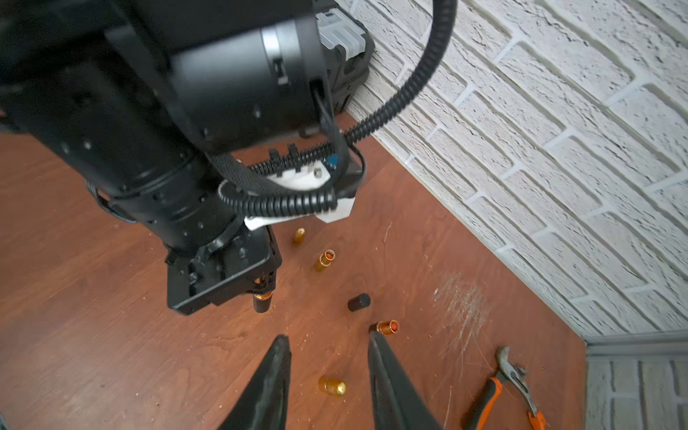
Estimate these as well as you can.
Along the direction of approach, how far does the black cap lie ahead of the tips? -> 22 centimeters.
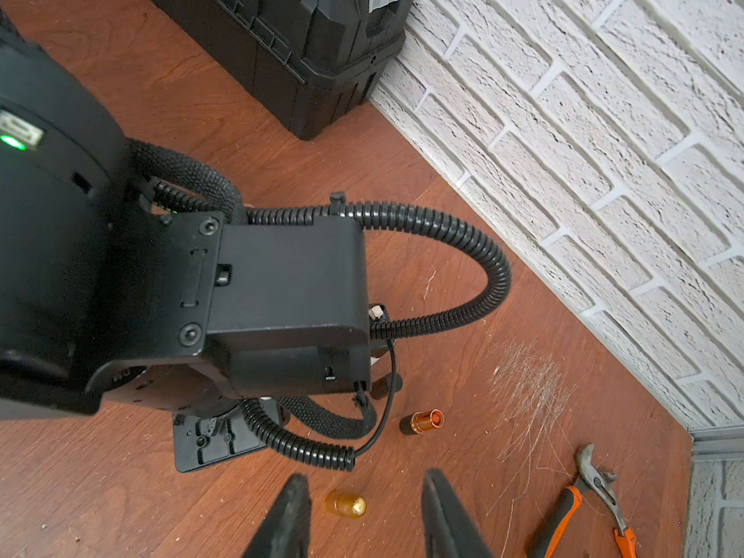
Along the direction of approach, how far does the toolbox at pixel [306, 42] lie ahead of the tips? -> 41 centimeters.
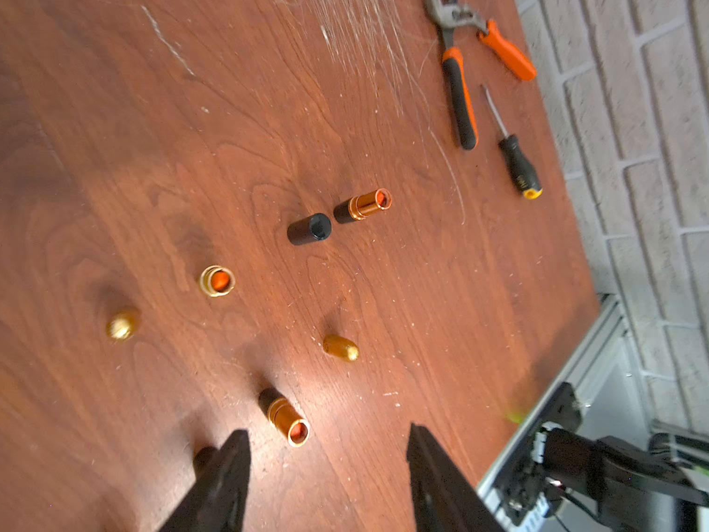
Along the direction of approach, how far does the black cap at pixel [307, 230] lie ahead of the tips? -> 17 centimeters.
